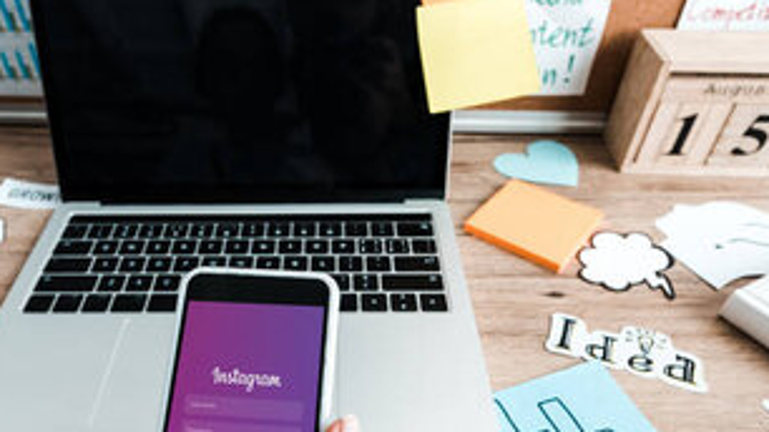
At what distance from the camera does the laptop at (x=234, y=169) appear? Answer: Approx. 44.1 centimetres
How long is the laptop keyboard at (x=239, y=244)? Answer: Approx. 22.9 centimetres
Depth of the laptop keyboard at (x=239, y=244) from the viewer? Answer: Approx. 41.9 centimetres
